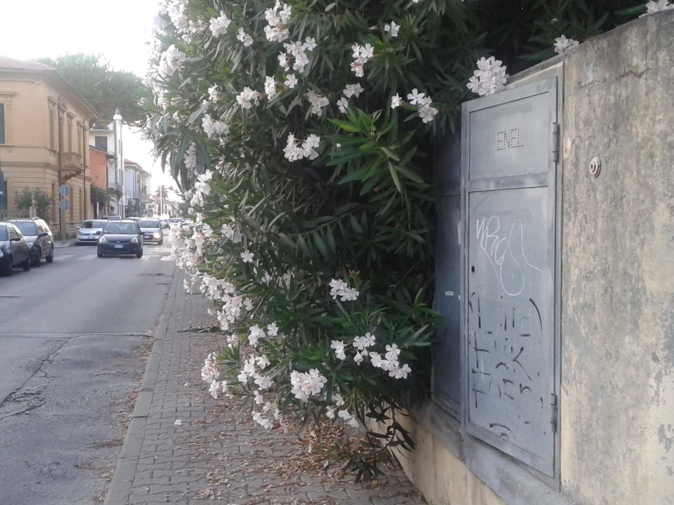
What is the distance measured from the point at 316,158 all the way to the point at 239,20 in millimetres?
945

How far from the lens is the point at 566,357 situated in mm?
3495

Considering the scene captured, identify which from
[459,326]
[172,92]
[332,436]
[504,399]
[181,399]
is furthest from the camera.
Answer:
[181,399]

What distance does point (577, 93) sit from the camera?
3.44 metres

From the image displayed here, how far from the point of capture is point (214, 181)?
17.6ft

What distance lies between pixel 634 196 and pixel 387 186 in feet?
6.20

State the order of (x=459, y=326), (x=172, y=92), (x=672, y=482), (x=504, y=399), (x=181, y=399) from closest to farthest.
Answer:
(x=672, y=482) < (x=504, y=399) < (x=459, y=326) < (x=172, y=92) < (x=181, y=399)

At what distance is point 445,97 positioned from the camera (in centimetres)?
474

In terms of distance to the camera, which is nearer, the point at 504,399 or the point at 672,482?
the point at 672,482

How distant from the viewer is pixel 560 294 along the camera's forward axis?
3.57 meters

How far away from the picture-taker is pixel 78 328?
14.4 meters

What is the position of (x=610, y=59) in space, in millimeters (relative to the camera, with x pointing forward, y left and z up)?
(3205, -968, 684)

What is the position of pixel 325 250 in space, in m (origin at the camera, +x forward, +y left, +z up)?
(4.88, 0.07, 0.01)

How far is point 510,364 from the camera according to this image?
4044 mm

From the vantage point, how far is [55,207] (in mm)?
54623

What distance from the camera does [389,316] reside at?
504cm

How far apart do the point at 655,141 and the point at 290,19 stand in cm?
233

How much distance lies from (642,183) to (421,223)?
6.92 feet

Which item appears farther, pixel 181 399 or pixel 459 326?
pixel 181 399

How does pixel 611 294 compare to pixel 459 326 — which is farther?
pixel 459 326

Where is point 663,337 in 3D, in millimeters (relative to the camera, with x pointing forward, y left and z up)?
(2948, -1073, -279)

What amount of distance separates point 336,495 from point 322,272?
4.98 feet

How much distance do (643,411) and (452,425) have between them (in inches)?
76.4
